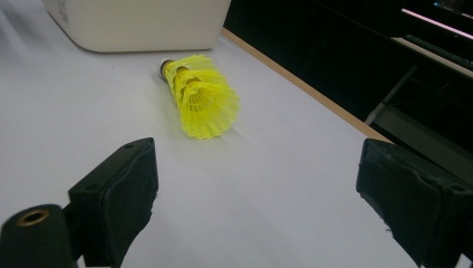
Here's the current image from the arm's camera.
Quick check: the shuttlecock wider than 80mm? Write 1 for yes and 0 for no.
0
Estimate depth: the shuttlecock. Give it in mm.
256mm from the camera.
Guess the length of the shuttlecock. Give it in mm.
Probably 96mm.
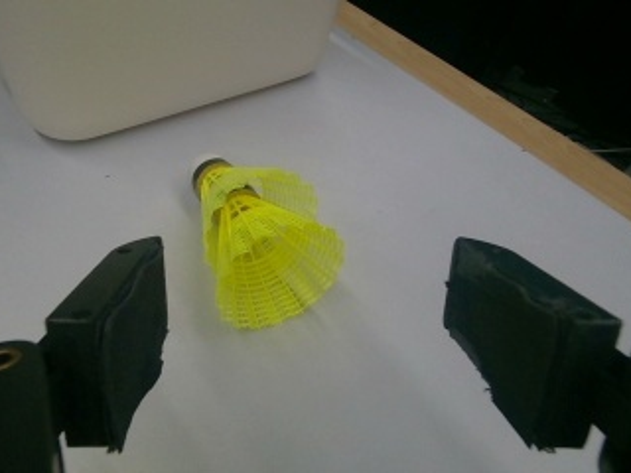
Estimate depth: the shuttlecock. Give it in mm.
228mm from the camera.
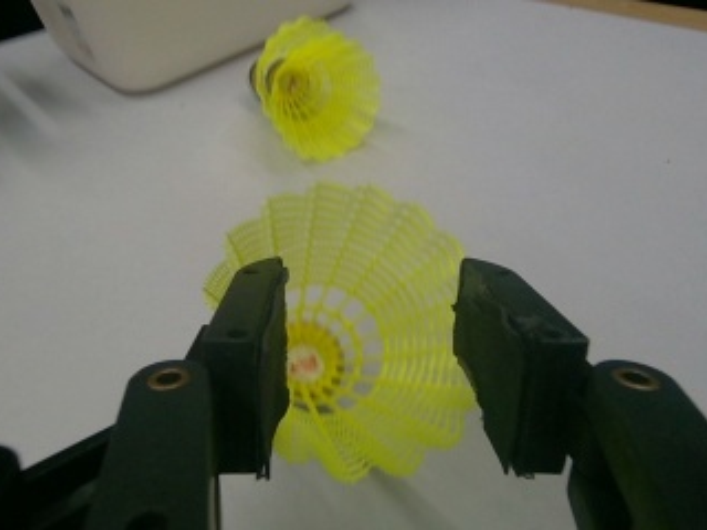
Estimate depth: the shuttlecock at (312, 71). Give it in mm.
270mm from the camera.
